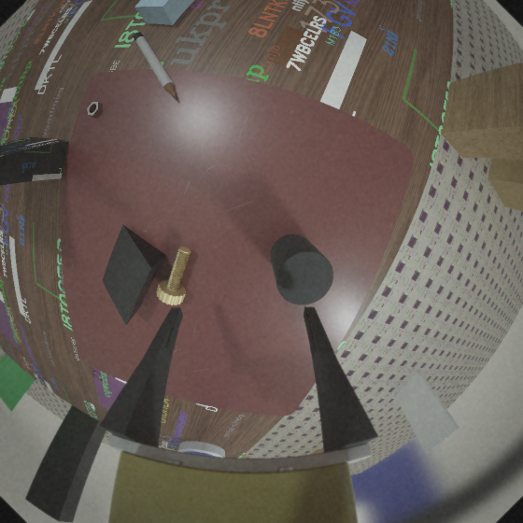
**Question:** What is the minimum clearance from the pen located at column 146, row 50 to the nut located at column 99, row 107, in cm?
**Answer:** 5 cm

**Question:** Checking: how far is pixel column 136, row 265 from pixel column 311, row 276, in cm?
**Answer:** 13 cm

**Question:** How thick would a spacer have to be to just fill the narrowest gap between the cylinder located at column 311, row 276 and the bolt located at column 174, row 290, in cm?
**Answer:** 6 cm

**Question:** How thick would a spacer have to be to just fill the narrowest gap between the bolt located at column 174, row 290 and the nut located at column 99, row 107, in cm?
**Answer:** 15 cm

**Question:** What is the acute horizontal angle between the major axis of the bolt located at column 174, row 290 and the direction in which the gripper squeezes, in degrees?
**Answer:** 64°

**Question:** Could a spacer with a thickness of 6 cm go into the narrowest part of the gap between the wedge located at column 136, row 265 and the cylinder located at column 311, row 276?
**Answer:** Yes

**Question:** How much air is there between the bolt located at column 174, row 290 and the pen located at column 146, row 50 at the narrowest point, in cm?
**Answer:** 12 cm

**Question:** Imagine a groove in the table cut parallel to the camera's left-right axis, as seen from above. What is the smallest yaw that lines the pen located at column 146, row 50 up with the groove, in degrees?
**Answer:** 61°

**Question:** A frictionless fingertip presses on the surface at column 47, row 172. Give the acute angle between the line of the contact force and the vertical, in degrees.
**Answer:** 90°

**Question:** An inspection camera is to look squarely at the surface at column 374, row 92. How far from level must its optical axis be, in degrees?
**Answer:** 90°

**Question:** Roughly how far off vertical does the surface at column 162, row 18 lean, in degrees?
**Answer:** 0°

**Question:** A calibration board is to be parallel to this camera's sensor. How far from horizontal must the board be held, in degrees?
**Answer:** 20°

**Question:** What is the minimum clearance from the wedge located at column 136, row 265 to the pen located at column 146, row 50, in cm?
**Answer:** 11 cm

